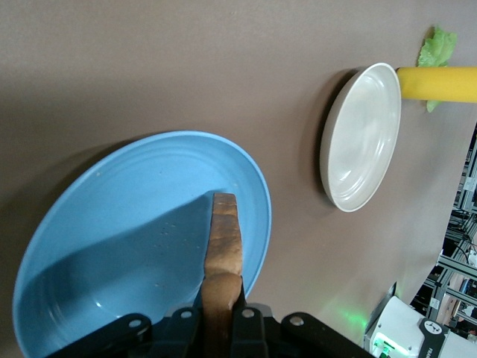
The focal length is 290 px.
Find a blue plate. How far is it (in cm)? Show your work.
Position in the image: (118, 246)
Opposite edges: (18, 271), (268, 192)
Apparent size = sqrt((268 - 18)^2 + (271 - 192)^2) = 262 px
Physical size ≈ 19.4 cm
Distance = focal length * physical size / apparent size = 290 * 19.4 / 262 = 21.5 cm
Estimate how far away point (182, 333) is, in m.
0.103
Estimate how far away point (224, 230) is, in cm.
16.6
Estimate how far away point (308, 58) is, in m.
0.307
